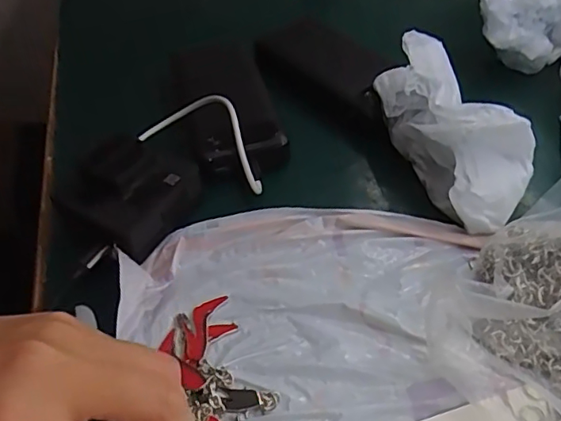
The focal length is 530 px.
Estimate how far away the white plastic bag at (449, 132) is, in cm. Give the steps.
Endpoints: (381, 73), (521, 198)
True size: about 13.2 cm
Size in pixels = sqrt((521 - 381)^2 + (198 - 73)^2) = 188 px
Depth = focal length * true size / size in pixels = 530 * 13.2 / 188 = 37.2 cm
